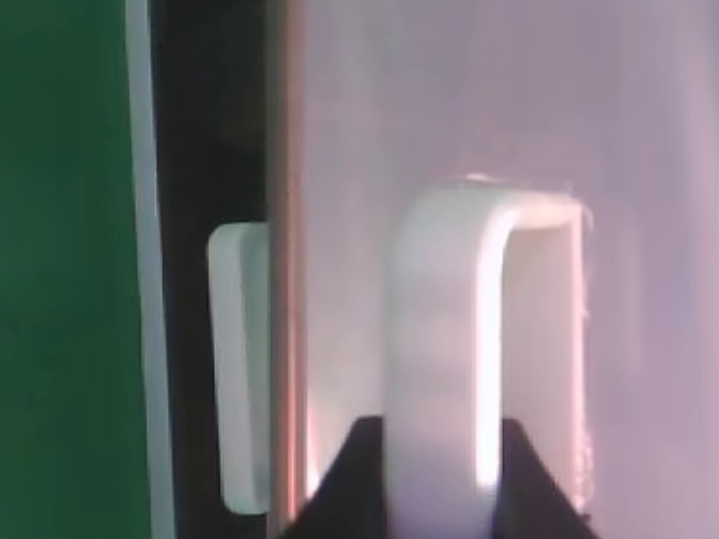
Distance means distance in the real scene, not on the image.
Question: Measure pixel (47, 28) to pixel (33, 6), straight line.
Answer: ~9 mm

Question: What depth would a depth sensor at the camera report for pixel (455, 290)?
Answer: ~96 mm

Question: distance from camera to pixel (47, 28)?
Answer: ~345 mm

